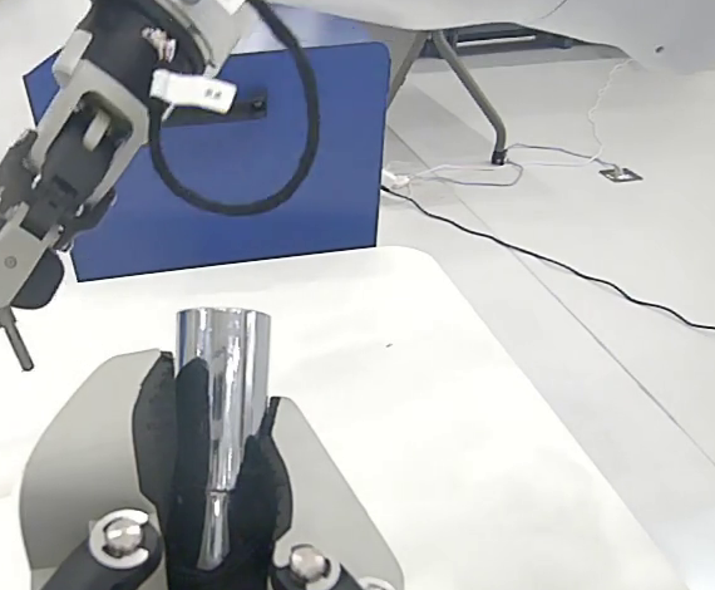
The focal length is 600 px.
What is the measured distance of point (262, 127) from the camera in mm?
720

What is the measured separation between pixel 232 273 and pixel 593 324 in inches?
52.68

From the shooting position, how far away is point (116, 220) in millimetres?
745

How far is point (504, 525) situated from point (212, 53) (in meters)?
0.34

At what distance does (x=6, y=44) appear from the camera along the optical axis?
5132 millimetres

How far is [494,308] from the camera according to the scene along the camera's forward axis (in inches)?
73.37

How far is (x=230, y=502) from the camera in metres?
0.10

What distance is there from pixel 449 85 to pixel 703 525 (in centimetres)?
334.9

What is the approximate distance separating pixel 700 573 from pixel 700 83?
374.6 cm

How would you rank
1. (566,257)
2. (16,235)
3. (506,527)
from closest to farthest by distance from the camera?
(16,235), (506,527), (566,257)

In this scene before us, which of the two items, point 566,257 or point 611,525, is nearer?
point 611,525

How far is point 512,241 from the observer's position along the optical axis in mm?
2218

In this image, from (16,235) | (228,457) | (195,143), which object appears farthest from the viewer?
(195,143)

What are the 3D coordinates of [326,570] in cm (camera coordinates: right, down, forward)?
(-0.4, 4.0, 8.5)

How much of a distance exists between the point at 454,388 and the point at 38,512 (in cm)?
48.1

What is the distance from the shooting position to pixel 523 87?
12.421 ft

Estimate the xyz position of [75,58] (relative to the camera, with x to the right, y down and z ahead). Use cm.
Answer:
(-12.4, -10.7, 26.7)

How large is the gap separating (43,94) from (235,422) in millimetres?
699

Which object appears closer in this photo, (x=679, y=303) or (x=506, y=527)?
(x=506, y=527)

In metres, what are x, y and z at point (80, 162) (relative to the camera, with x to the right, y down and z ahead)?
(-0.120, -0.060, 0.258)

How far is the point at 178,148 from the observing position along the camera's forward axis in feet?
2.34

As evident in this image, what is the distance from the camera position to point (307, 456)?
0.11 meters

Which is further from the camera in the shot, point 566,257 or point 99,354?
point 566,257
